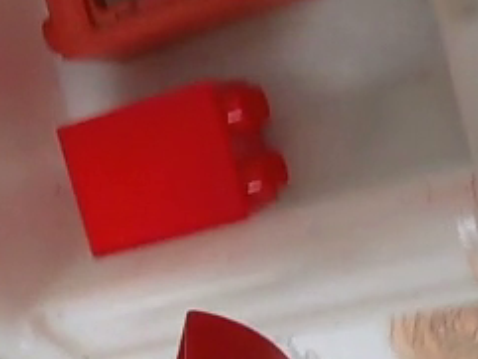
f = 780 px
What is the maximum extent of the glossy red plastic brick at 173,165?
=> 44 mm.
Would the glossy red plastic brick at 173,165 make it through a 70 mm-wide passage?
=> Yep.
